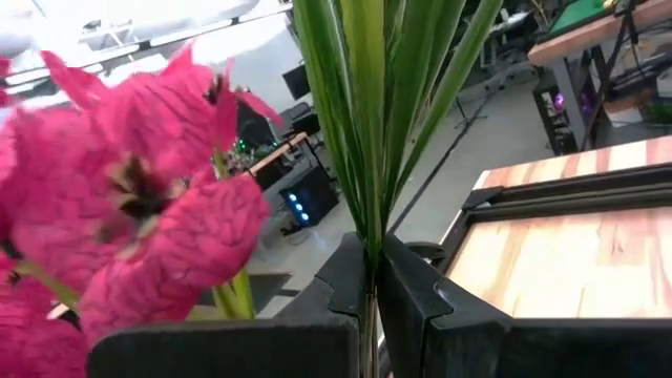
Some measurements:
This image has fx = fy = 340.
From the lens, pixel (x=221, y=32) is about 4.23 m away.
The z-distance from the camera to pixel (x=615, y=255) is 0.39 m.
In camera coordinates, pixel (x=140, y=357) has a depth of 0.04 m.
Judging by eye, pixel (x=27, y=59) is 2.99 m from the camera.
Pixel (x=455, y=314) has a depth from the camera of 0.06 m.
From where the picture was taken, pixel (x=511, y=101) is about 3.82 m away.
From where the picture was taken, pixel (x=267, y=277) is about 3.10 m away.
